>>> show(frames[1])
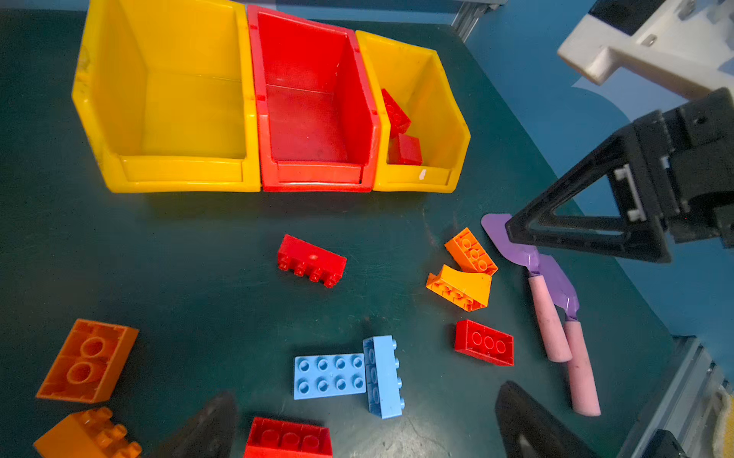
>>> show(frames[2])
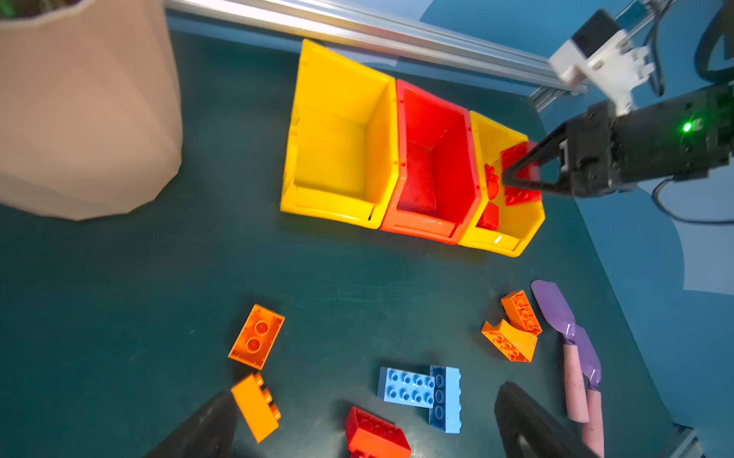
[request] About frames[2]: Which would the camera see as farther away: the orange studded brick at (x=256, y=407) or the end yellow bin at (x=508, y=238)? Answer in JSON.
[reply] {"estimate": "end yellow bin"}
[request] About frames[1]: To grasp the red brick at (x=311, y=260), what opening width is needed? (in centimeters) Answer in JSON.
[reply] {"estimate_cm": 3.1}
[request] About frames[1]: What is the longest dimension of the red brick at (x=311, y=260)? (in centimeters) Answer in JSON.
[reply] {"estimate_cm": 6.3}
